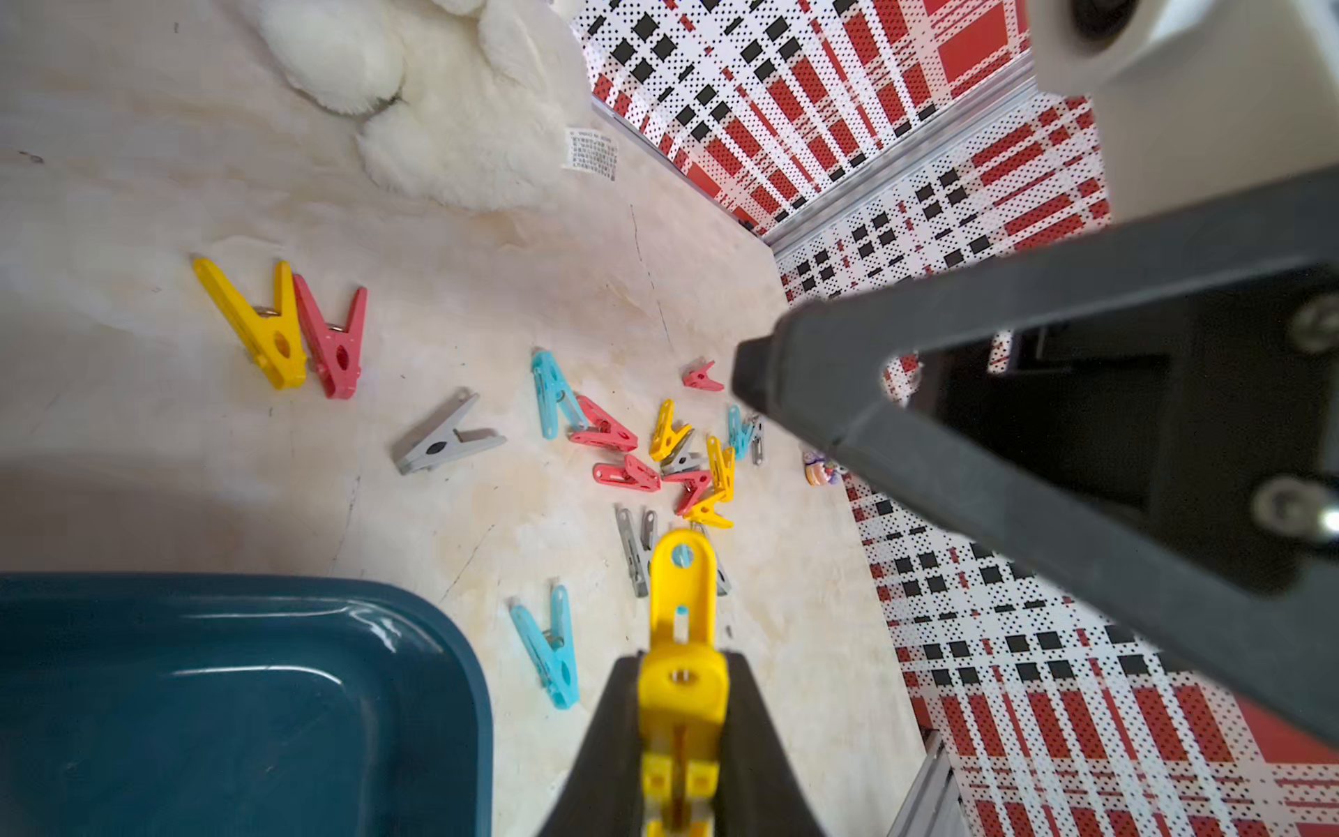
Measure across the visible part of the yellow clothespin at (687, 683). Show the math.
Physical span ~ 1.5 cm
Edge pixels: (638, 683), (728, 683)
Span in the image = 728 - 638 = 90 px
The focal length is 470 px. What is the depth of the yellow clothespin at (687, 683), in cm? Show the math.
Depth = focal length * physical span / span in the image = 470 * 1.5 / 90 = 7.8 cm
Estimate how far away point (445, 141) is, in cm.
26.5
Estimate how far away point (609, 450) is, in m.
0.337
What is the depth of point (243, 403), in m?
0.188
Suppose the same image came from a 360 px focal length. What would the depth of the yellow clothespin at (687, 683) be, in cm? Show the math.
Depth = focal length * physical span / span in the image = 360 * 1.5 / 90 = 6.0 cm
